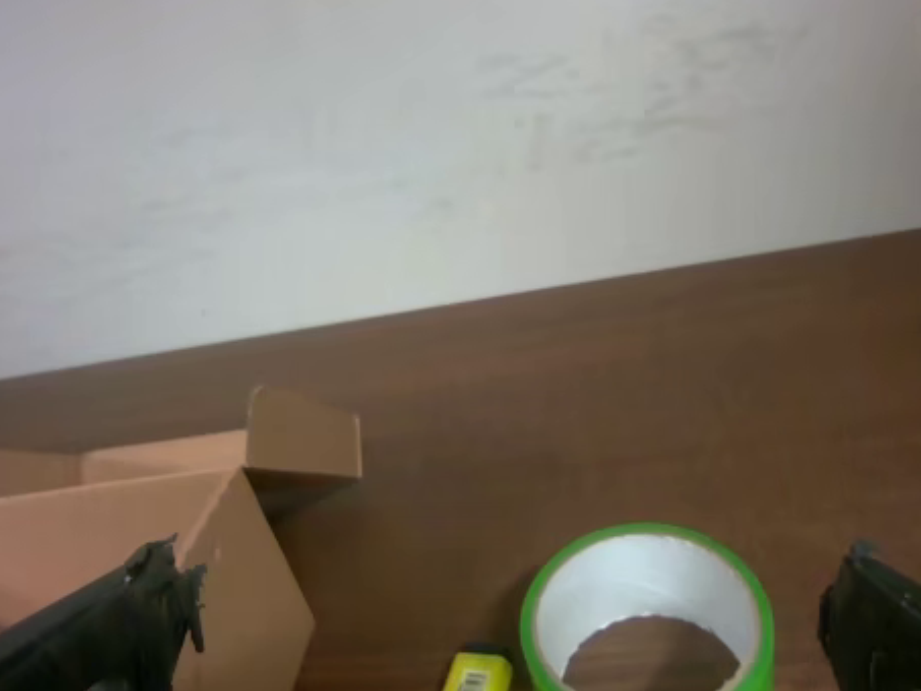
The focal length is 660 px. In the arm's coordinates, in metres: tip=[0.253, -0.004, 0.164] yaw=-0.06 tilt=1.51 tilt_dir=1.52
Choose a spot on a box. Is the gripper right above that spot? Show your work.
Box: at (1, 527)
Spot straight below the gripper: below the image
Offset right in the image ≈ -0.254 m
Offset up in the image ≈ 0.152 m
Image right, in the arm's axes = (cos(yaw), sin(yaw)) = (cos(-0.06), sin(-0.06)) = (0.998, -0.060)
Image up, in the arm's axes = (-sin(yaw), cos(yaw)) = (0.060, 0.998)
Move = offset right × image right + offset up × image up = -0.254 × (0.998, -0.060) + 0.152 × (0.060, 0.998) = (-0.244, 0.167) m
Target = tip + move = (0.253, -0.004) + (-0.244, 0.167) = (0.009, 0.163) m
Distance to move = √((-0.244)² + 0.167²) = 0.296 m
Lined up (within 0.02 m)? 0.296 ≥ 0.02, so no
